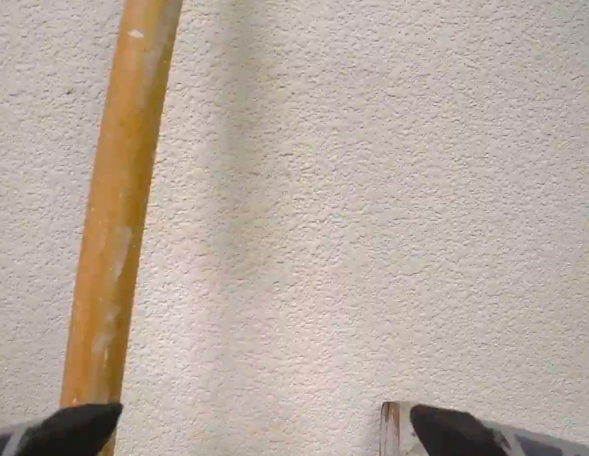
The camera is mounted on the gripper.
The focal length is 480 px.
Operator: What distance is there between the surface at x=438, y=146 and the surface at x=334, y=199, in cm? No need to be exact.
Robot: 7
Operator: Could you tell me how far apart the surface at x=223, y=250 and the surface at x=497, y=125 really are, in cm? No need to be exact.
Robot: 18
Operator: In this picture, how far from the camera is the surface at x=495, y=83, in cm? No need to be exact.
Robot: 29
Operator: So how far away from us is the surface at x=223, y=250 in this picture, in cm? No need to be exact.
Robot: 29
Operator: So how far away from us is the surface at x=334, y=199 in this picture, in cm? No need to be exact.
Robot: 29
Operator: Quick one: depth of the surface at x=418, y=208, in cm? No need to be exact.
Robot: 29
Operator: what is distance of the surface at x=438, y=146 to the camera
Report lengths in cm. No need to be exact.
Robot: 29
